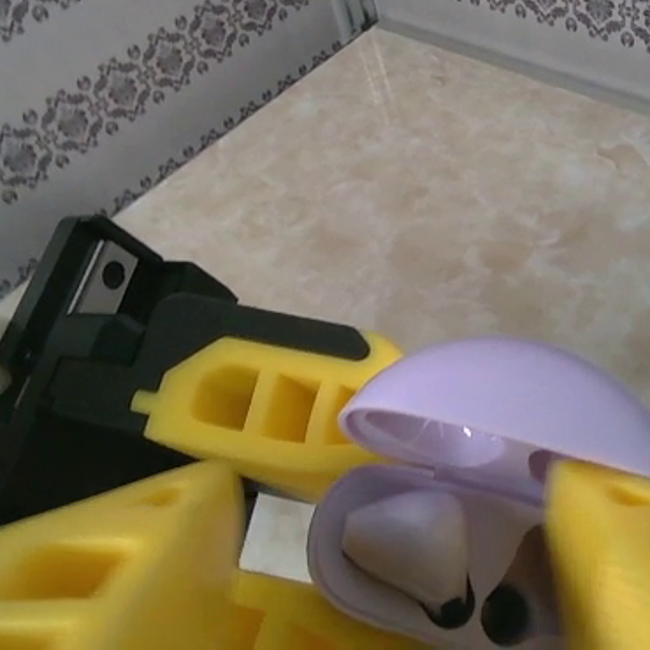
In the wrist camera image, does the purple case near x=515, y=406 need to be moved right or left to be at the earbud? left
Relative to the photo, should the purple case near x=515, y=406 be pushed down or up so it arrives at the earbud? down
